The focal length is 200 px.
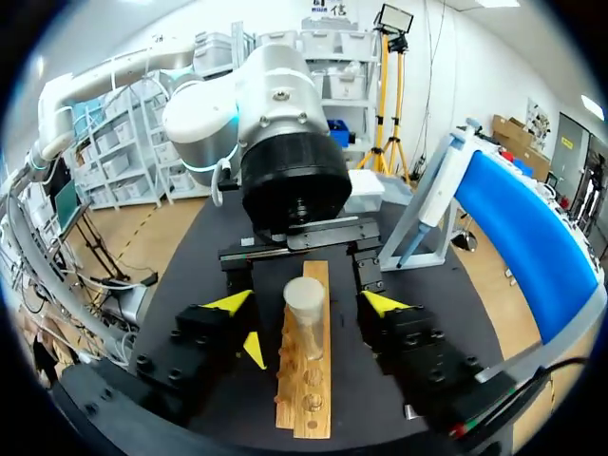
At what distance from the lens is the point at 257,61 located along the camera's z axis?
0.599 ft

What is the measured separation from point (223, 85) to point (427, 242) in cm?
50.5

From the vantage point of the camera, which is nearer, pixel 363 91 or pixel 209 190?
pixel 363 91

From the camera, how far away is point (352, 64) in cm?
110.8

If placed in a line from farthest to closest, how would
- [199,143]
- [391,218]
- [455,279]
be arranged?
[391,218], [455,279], [199,143]

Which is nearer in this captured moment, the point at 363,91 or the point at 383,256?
the point at 383,256

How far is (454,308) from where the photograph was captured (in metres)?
0.28

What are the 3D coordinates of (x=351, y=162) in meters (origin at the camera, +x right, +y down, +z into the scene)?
(0.467, -0.628, 2.043)

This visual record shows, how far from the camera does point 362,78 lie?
125.8cm

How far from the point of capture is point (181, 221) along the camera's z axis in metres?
1.80

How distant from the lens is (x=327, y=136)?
105 millimetres

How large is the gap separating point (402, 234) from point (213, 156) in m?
0.32

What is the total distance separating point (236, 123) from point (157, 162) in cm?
229.4

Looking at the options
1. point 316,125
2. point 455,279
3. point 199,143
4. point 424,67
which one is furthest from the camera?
point 424,67

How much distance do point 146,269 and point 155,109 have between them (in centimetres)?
162.3

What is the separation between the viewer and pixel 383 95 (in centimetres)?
129.3

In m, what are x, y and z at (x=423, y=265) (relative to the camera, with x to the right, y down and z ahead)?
(0.240, 0.091, 0.363)

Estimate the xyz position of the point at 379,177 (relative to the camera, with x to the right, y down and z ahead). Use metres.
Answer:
(0.229, -0.143, 0.605)

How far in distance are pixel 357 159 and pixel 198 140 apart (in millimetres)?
2127

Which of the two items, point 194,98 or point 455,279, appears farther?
point 455,279

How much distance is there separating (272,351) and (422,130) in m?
2.62

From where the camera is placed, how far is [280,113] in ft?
0.50

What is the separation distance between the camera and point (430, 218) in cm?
21.6
